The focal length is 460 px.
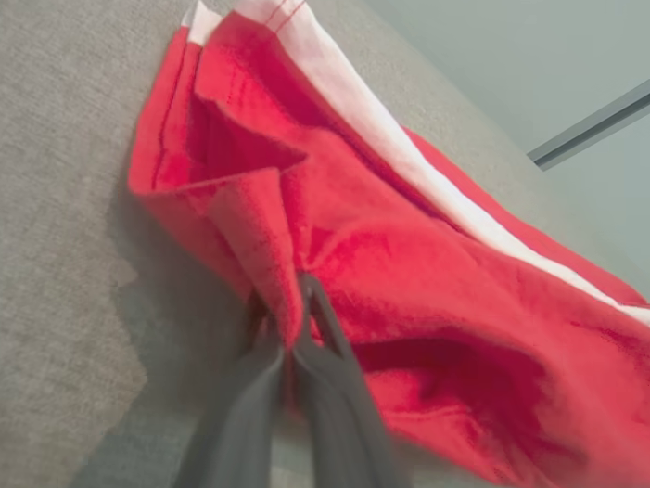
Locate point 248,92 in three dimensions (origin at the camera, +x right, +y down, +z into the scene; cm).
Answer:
(-2.6, -5.2, 15.4)

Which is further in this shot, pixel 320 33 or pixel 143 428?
pixel 320 33

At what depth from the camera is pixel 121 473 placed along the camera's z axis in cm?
9.9

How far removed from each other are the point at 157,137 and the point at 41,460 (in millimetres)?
86

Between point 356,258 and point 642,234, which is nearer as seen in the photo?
point 356,258

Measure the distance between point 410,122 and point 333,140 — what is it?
0.390ft

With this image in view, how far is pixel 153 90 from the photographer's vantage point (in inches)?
5.45

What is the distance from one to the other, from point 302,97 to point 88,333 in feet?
0.34

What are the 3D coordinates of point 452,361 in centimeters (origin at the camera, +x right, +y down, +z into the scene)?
(3.8, 3.6, 14.4)

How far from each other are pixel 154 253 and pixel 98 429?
0.04 meters

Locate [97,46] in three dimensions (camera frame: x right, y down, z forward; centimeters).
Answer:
(-7.0, -6.0, 13.3)

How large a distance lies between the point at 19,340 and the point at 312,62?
119 mm

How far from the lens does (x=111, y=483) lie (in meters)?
0.10

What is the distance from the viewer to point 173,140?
0.432 feet

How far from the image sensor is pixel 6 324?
92mm

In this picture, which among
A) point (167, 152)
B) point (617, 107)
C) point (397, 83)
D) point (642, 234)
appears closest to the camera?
point (167, 152)

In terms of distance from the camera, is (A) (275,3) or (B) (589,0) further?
(B) (589,0)

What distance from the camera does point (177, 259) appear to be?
12.5 centimetres

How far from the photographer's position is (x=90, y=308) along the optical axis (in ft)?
0.34

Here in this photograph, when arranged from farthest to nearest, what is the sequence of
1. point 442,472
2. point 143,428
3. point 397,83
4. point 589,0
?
point 589,0
point 397,83
point 442,472
point 143,428

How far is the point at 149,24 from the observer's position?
15.2 centimetres

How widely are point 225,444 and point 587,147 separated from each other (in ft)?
3.00

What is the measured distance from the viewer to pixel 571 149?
0.82m
